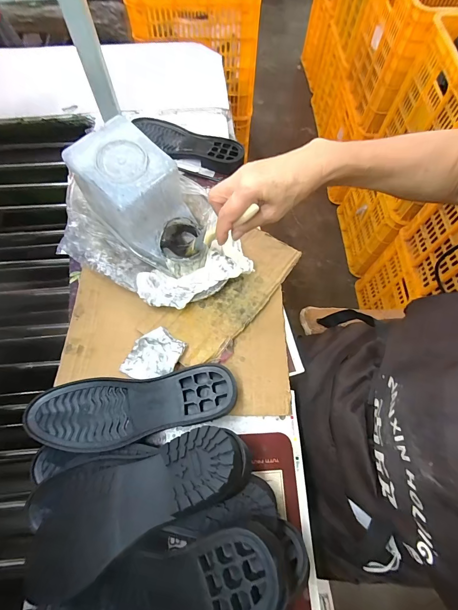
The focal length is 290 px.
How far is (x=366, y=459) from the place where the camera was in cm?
32.1

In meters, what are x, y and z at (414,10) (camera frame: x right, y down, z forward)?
(0.531, -0.842, 0.884)

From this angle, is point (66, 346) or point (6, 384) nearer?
point (66, 346)

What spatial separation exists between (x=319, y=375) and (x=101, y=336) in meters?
0.321

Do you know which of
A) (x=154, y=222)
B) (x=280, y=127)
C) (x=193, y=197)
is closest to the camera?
(x=154, y=222)

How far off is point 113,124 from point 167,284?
0.708 ft

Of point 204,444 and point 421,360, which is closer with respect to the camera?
point 421,360

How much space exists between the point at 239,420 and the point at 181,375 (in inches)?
3.81

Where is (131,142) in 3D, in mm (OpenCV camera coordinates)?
(-125, -205, 382)

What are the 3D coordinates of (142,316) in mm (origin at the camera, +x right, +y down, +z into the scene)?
(-129, 18, 433)

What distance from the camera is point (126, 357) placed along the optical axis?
0.411m

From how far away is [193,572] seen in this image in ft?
0.929

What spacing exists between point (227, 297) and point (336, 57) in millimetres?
1540

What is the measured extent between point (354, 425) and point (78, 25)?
0.633m

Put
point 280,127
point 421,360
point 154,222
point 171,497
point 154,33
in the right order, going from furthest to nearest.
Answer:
point 280,127
point 154,33
point 154,222
point 171,497
point 421,360

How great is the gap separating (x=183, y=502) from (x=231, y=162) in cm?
53.6

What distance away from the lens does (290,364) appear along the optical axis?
0.413 metres

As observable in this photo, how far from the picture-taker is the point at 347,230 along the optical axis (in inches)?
54.57

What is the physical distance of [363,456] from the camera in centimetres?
32.4

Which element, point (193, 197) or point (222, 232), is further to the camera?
point (193, 197)

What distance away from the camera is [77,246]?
1.490 ft

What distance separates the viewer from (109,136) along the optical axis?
381mm

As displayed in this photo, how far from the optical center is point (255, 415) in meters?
0.383
